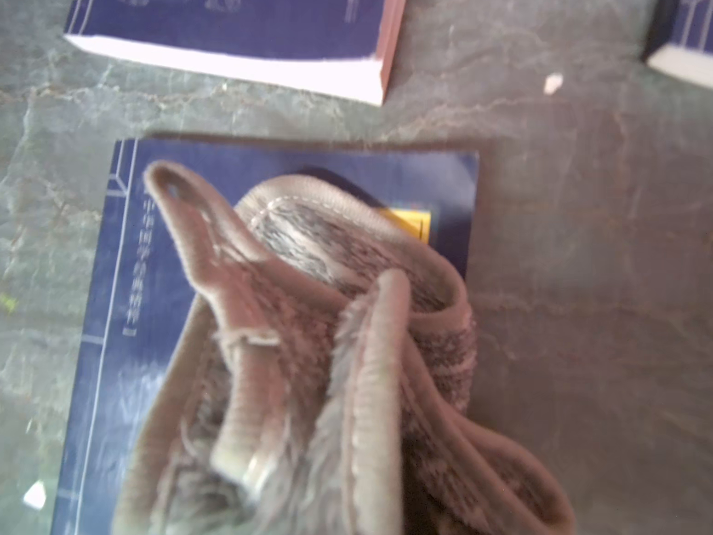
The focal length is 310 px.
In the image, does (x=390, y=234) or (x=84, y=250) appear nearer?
(x=390, y=234)

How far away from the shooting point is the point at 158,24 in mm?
121

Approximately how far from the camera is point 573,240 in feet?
0.346

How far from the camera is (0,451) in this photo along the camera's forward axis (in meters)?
0.129

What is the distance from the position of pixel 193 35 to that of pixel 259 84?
27 mm

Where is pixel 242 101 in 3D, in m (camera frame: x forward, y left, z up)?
(0.125, 0.045, 0.062)

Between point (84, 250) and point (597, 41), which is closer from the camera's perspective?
point (597, 41)

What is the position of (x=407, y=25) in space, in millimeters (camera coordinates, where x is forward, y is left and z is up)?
(118, -20, 87)

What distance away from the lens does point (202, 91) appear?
12.8 cm

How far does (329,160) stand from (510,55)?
77 mm

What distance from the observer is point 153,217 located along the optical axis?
0.116 metres

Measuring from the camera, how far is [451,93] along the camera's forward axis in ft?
0.374

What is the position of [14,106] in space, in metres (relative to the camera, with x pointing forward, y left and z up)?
(0.138, 0.148, 0.065)

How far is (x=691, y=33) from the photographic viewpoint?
95mm

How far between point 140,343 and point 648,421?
0.573ft

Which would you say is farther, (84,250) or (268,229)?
(84,250)

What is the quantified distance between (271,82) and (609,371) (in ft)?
0.513

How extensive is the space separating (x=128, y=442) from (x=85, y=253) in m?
0.072

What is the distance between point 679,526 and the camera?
0.313 feet

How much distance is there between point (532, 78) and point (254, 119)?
106 millimetres

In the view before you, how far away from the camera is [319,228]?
0.101m
